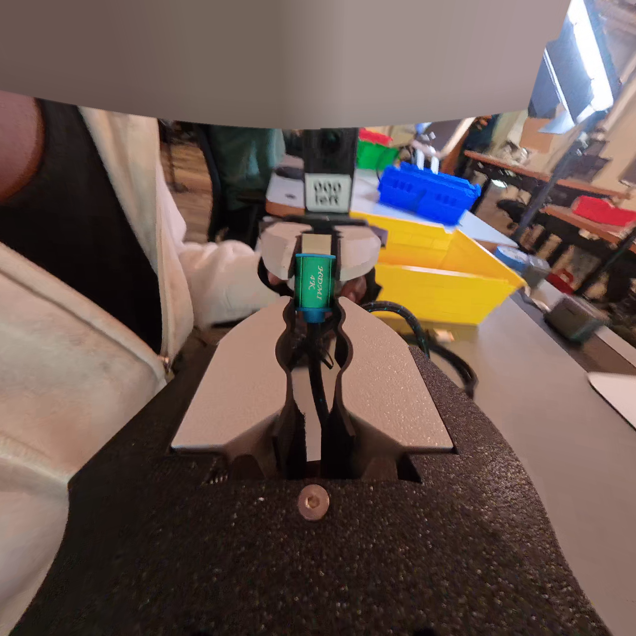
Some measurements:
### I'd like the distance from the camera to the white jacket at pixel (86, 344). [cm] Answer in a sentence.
The white jacket at pixel (86, 344) appears at a camera distance of 13.6 centimetres.

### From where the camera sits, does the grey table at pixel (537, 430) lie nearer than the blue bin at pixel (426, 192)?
yes

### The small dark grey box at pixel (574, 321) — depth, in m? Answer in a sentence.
Looking through the camera, the small dark grey box at pixel (574, 321) is about 0.488 metres away.

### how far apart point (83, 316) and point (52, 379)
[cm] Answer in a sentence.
The real-world distance between point (83, 316) and point (52, 379) is approximately 3.1 centimetres.

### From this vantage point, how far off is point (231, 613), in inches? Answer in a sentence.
The estimated depth of point (231, 613) from the camera is 1.5 inches.

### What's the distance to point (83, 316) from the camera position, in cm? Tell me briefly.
Point (83, 316) sits 13.2 centimetres from the camera.

